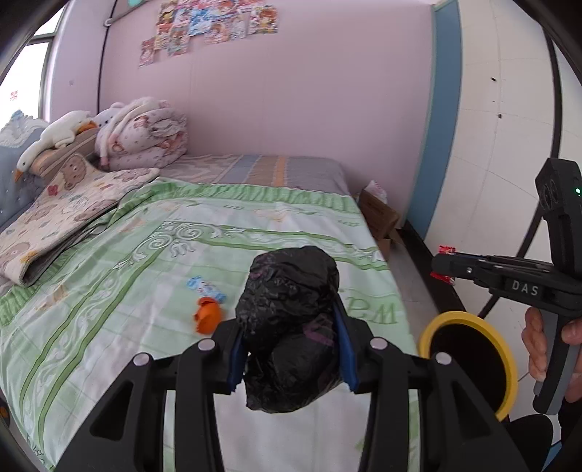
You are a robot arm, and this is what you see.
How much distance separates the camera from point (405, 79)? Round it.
43 in
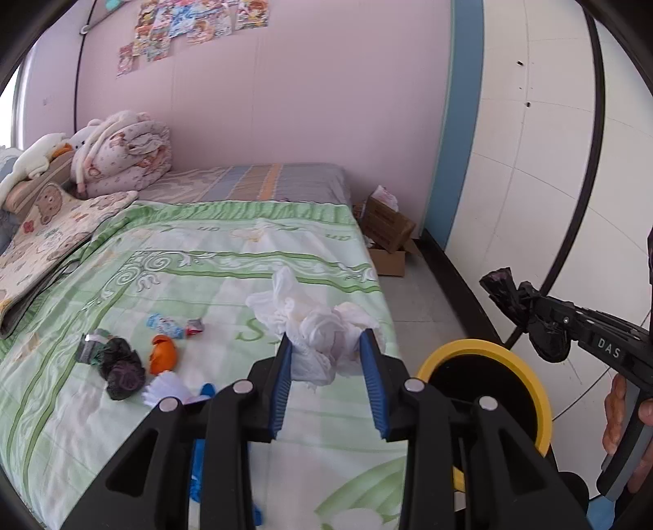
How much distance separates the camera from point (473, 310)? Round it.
42 in
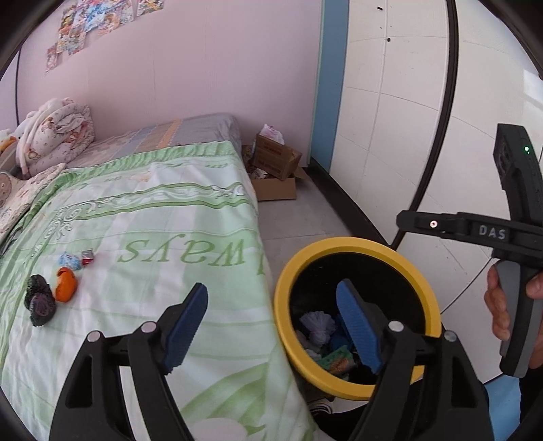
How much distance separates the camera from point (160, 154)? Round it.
26 in
